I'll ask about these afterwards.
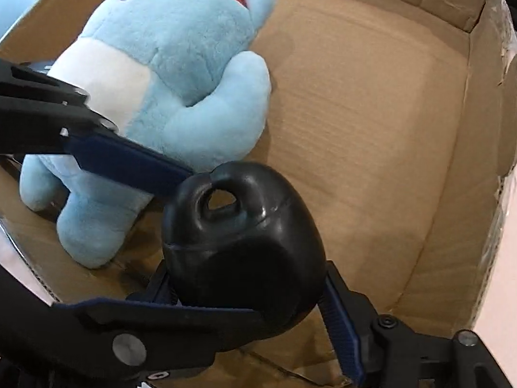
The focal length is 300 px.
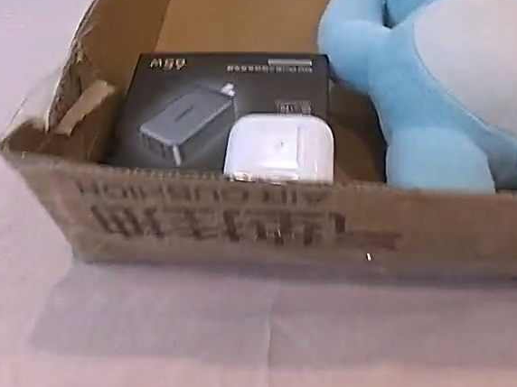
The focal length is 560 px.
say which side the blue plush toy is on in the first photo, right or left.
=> left
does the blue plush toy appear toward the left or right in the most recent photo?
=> right
